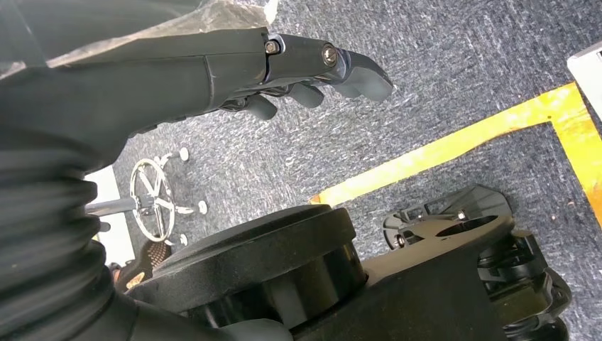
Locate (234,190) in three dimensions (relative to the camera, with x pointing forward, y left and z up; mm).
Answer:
(889, 195, -64)

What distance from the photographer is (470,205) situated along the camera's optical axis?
1.672ft

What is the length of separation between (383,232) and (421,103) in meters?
0.262

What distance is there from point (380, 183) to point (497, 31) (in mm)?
326

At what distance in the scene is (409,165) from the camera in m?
0.586

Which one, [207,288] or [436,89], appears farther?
[436,89]

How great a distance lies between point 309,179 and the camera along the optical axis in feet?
2.390

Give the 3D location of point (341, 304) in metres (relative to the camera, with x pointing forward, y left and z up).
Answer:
(0.121, -0.016, -0.054)

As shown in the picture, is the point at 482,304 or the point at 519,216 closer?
the point at 482,304

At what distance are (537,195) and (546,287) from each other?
0.382 metres

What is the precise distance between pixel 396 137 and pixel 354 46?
0.219 meters

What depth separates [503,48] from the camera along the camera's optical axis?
49.0cm

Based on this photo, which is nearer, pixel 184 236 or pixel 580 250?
pixel 580 250

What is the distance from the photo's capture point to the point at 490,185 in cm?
50.7

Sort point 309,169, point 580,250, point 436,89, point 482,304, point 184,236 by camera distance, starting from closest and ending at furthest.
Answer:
point 482,304
point 580,250
point 436,89
point 309,169
point 184,236

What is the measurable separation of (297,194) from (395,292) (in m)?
0.623

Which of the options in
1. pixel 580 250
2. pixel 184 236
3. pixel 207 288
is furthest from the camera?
pixel 184 236

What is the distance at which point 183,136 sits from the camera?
3.459 ft

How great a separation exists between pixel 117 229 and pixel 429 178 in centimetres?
123.5

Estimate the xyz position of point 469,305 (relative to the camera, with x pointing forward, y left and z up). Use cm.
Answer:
(14.6, -8.1, -6.6)

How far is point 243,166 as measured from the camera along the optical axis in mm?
871

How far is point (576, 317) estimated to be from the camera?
44.5 centimetres

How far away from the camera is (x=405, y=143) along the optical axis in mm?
590
